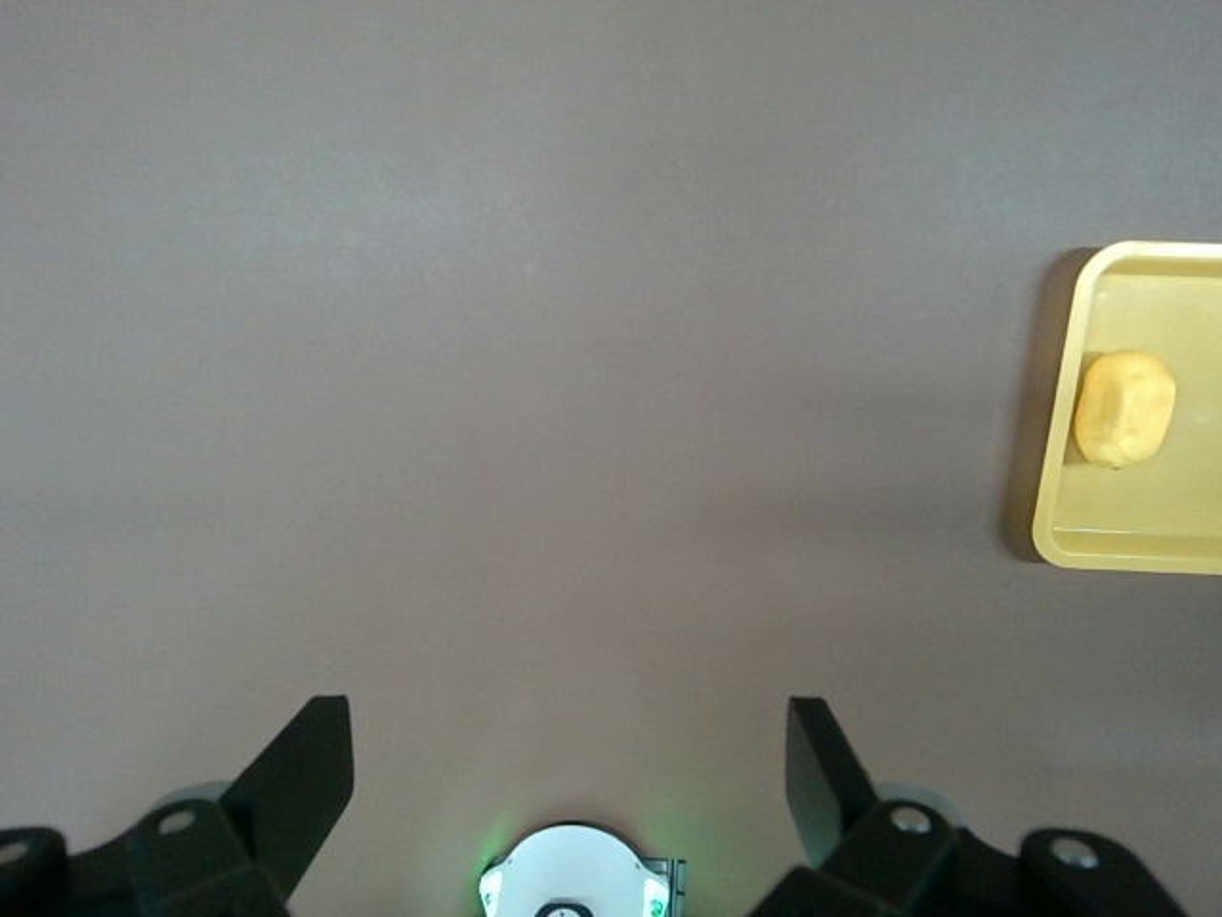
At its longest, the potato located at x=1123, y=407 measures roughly 9.0 cm.
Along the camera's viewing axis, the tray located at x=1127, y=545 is 62.4 cm out.
